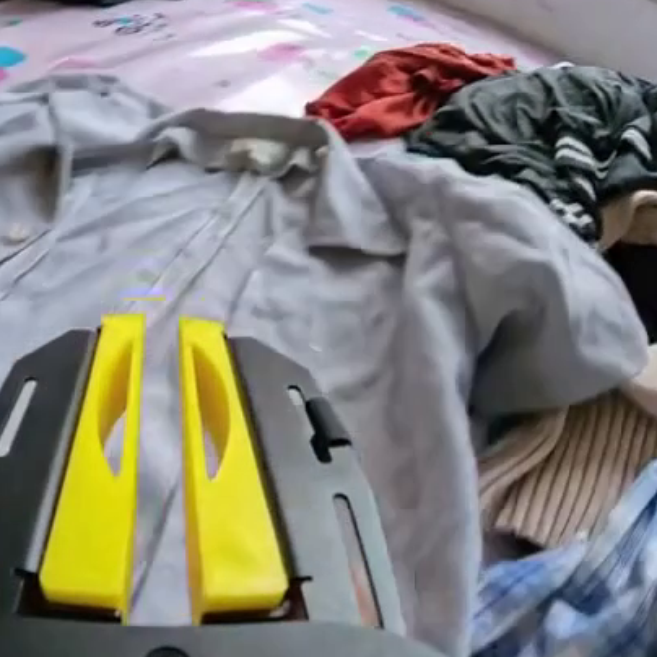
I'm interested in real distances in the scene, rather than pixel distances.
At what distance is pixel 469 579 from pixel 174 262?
0.286m

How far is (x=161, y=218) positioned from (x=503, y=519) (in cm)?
34.0

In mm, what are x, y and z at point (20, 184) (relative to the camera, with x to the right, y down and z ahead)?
(-266, -133, 329)

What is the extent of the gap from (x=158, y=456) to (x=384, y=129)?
0.486 meters

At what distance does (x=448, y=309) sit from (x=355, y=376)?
0.248 feet

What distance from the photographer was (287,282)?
0.355 meters

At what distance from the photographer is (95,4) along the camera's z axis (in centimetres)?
76.1

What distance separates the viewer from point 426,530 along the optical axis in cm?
23.6

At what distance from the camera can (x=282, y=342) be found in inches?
12.50

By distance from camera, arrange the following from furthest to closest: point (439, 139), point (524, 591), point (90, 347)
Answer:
point (439, 139) → point (524, 591) → point (90, 347)

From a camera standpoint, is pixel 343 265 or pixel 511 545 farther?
pixel 343 265

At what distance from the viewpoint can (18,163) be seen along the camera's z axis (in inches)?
12.75

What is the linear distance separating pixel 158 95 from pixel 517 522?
0.587m

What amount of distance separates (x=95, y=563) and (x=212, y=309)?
272 millimetres

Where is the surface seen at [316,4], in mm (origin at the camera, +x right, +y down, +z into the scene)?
(33, -857, 1073)

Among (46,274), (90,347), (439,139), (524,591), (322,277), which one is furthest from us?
(439,139)

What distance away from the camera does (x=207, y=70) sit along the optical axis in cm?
60.4

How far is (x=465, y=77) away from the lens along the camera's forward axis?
25.79 inches

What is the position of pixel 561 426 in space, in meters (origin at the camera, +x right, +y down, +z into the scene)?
(0.163, 0.064, 0.303)

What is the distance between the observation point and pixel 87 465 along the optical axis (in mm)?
68

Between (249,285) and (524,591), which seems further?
(249,285)

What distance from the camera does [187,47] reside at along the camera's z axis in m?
0.659
